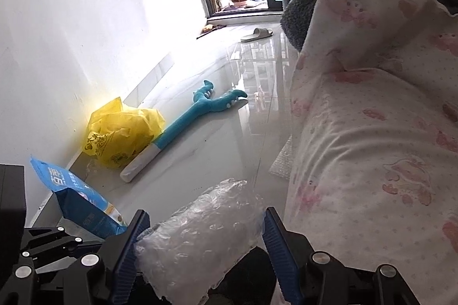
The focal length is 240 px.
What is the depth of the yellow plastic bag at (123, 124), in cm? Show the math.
Actual size ≈ 27.1 cm
Edges: (91, 155), (142, 108)
Size in the image = √((142 − 91)² + (155 − 108)²) = 69 px
Distance = focal length × actual size ÷ size in the image = 240 × 27.1 ÷ 69 = 94.3 cm
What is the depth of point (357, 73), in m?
0.283
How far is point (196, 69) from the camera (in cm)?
141.4
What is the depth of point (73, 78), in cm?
85.7
